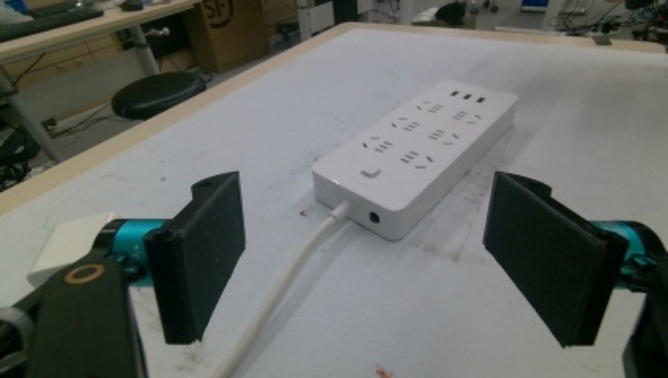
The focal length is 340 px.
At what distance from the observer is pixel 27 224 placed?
0.297 metres

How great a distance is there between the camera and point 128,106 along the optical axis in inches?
42.96

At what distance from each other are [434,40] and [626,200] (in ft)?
1.416

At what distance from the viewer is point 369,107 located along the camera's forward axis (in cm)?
41.0

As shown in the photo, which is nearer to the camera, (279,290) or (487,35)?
(279,290)

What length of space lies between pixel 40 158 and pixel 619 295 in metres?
2.239

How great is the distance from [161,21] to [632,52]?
2.595m

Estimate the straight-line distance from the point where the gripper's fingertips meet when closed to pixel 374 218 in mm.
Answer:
131

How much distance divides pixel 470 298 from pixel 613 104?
0.316 meters

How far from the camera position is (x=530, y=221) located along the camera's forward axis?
0.083 meters

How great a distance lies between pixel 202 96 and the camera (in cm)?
52.6

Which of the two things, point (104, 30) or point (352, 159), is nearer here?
point (352, 159)

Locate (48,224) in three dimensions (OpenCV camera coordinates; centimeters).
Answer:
(-24.8, 3.1, 29.4)

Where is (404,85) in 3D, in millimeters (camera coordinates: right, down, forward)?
(92, -137, 453)

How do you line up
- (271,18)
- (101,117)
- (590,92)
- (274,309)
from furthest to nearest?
(271,18)
(101,117)
(590,92)
(274,309)

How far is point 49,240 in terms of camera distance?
23.6cm

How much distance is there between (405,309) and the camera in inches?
8.00

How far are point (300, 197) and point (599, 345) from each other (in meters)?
0.216

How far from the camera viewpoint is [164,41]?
92.92 inches

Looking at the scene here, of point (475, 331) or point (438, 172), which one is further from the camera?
point (438, 172)

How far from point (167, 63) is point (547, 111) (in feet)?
8.634

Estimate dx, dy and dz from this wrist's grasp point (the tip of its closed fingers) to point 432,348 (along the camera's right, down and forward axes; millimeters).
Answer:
(43, 79, 70)

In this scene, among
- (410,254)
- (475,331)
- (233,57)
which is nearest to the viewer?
(475,331)

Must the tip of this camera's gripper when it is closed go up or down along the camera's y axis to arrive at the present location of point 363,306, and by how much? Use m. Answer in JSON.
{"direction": "down", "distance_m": 0.064}

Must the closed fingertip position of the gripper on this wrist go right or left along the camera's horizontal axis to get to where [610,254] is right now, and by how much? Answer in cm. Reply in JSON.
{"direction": "right", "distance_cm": 4.2}

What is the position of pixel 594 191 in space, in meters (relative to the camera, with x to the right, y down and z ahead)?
(0.204, 0.002, 0.266)

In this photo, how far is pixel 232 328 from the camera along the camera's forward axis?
203 millimetres
